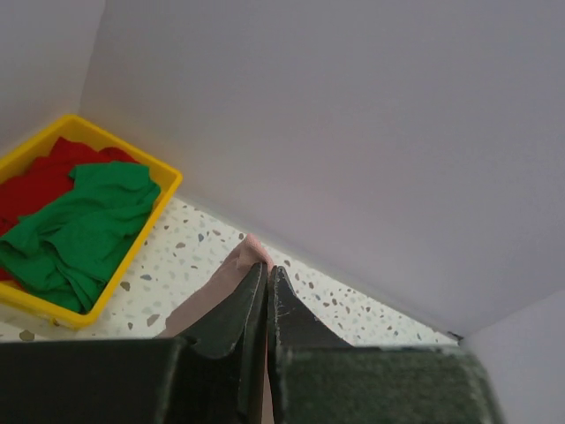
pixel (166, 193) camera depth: 26.4 in
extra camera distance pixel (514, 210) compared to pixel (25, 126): 7.1 in
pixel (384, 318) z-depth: 35.3 in
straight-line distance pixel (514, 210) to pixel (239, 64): 25.4 in
